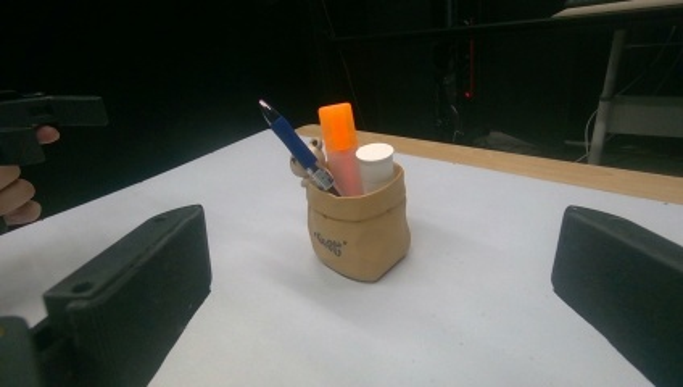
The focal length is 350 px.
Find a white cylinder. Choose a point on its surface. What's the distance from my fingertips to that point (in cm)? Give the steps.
Where the fingertips would meet: at (369, 213), depth: about 11.2 cm
White cylinder: at (372, 155), depth: about 24.1 cm
Forward = object depth - fingertip depth = 24.1 - 11.2 = 12.9 cm
Right of the fingertips: about 1.3 cm
Down from the fingertips: about -3.2 cm
Distance = sqrt(forward^2 + right^2 + down^2) = sqrt(12.9^2 + 1.3^2 + (-3.2)^2) = 13.4 cm
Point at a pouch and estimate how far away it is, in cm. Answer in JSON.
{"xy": [360, 231], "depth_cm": 24.8}
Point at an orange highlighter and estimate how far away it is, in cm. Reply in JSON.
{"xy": [335, 115], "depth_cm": 27.0}
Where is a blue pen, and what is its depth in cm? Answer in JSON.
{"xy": [281, 126], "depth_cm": 23.5}
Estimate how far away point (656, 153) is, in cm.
164.0
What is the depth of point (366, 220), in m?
0.244
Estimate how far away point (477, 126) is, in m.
2.060
